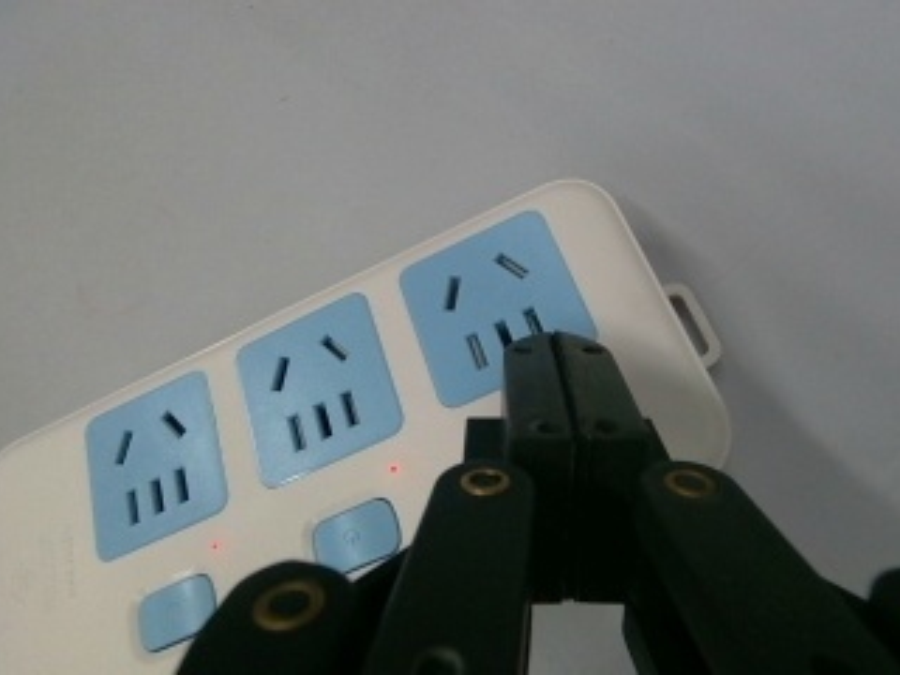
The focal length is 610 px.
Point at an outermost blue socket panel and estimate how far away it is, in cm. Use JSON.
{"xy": [496, 305], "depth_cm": 12.5}
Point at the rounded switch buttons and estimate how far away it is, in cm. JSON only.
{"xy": [355, 535], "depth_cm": 11.8}
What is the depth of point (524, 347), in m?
0.095
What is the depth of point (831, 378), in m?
0.131
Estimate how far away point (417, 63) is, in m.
0.189
